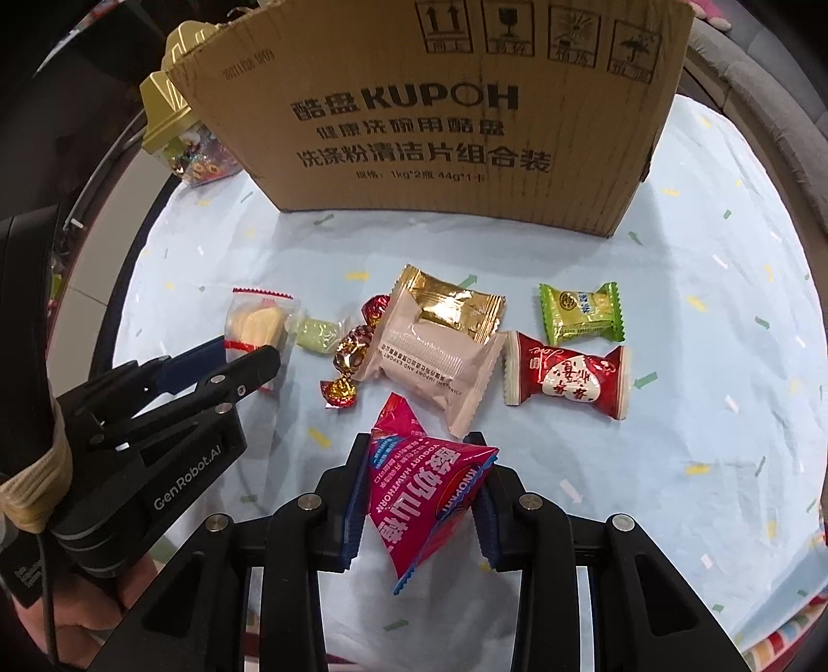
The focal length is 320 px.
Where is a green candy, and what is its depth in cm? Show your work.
Pixel: (319, 336)
Edge pixels: (314, 353), (322, 320)
Apparent size = √((322 - 314)² + (353 - 320)²) = 34 px
Actual size ≈ 1.9 cm
Depth = focal length · actual size / apparent size = 320 · 1.9 / 34 = 17.9 cm
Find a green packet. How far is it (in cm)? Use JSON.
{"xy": [580, 313], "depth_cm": 14.0}
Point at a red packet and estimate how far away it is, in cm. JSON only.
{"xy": [570, 380], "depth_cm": 12.9}
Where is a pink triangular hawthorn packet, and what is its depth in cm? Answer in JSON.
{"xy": [425, 497], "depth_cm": 8.5}
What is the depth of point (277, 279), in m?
0.197
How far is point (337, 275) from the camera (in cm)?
18.7
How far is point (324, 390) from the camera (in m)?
0.160
